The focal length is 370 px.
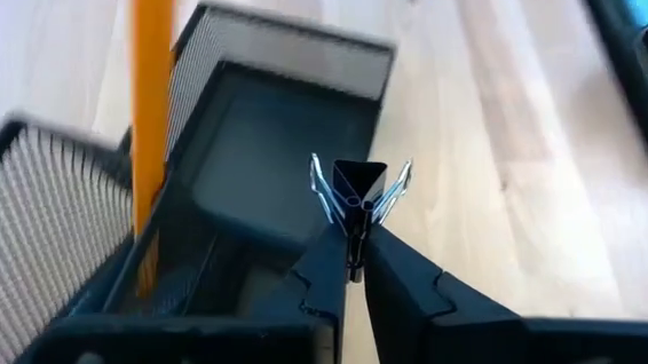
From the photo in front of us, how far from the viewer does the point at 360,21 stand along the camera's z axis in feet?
0.839

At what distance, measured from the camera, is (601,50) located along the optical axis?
0.845 ft

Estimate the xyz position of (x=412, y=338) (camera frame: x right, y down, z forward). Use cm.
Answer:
(1.5, 2.6, 6.3)

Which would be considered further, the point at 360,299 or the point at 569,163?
the point at 569,163

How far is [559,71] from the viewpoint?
24.8 centimetres

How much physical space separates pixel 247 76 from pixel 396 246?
0.583 feet

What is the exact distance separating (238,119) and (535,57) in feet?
0.659

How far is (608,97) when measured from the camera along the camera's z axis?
0.243 m

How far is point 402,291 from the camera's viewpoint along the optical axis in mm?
68

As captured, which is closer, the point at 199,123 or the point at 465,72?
the point at 199,123

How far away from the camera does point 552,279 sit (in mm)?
197

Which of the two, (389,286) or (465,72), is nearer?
(389,286)

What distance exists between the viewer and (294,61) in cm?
23.9

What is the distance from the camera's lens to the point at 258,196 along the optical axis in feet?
0.662

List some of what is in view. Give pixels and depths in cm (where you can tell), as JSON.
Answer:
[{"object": "black binder clip", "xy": [358, 187], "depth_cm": 11.3}, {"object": "orange pencil", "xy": [151, 105]}, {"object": "splayed silver wire handles", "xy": [400, 183]}]

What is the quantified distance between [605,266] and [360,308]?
5.27 inches

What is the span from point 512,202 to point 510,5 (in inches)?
6.00

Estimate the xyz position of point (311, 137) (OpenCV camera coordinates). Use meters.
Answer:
(-0.007, -0.026, 0.217)
